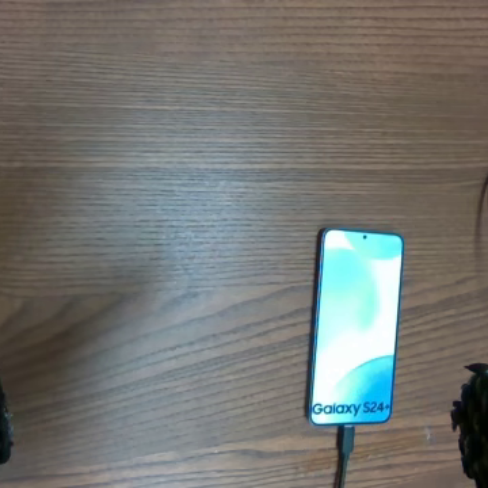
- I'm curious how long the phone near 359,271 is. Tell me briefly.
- Taking its longest dimension, the phone near 359,271 measures about 15.6 centimetres.
